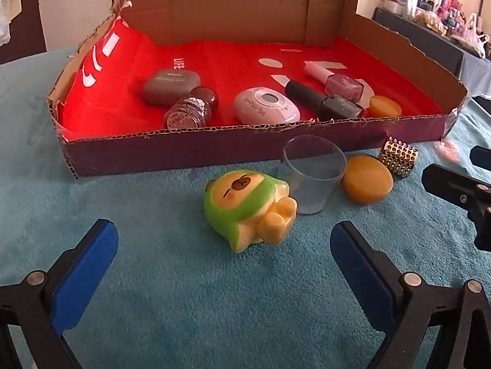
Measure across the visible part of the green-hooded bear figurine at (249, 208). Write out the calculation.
True size ≈ 4.3 cm
Edges: (206, 218), (293, 199)
Size in pixels = √((293 − 206)² + (218 − 199)²) = 89 px
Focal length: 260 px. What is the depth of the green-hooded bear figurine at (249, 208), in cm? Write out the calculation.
Depth = focal length × true size / size in pixels = 260 × 4.3 / 89 = 12.6 cm
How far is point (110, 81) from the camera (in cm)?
22.0
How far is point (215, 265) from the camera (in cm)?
12.2
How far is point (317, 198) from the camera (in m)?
0.139
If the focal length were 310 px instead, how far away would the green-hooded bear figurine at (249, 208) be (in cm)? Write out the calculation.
Depth = focal length × true size / size in pixels = 310 × 4.3 / 89 = 15.0 cm
